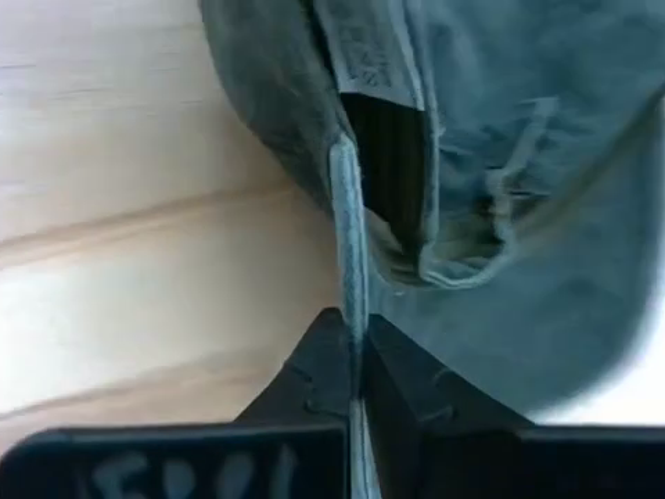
the depth at the point at <394, 431>?
7.2 cm.
the depth at the point at <135, 305>?
16.8 cm.
the depth at the point at <132, 358>?
16.9 cm.
the depth at the point at <589, 244>?
22.4 cm.
the depth at the point at <14, 211>?
15.1 cm.
the depth at the point at <28, 133>?
15.1 cm.
Tell me if the point at <92, 100> is nearer to the camera than 8 cm.
No.
